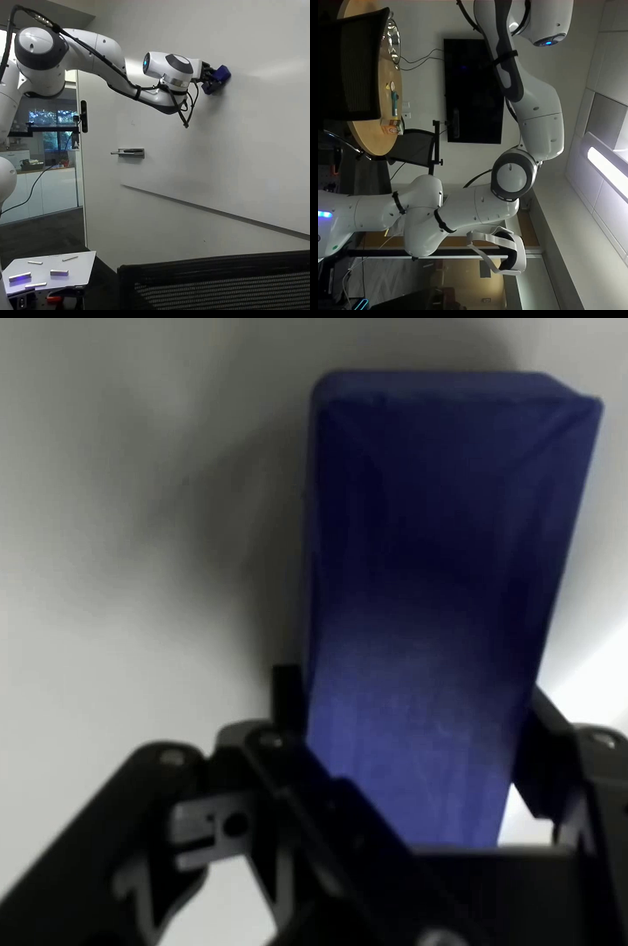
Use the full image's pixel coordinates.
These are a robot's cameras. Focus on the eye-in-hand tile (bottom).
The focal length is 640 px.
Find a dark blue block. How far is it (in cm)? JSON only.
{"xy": [448, 579], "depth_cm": 13.1}
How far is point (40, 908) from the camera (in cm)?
8.2
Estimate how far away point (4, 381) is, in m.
0.144
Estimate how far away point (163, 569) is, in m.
0.166
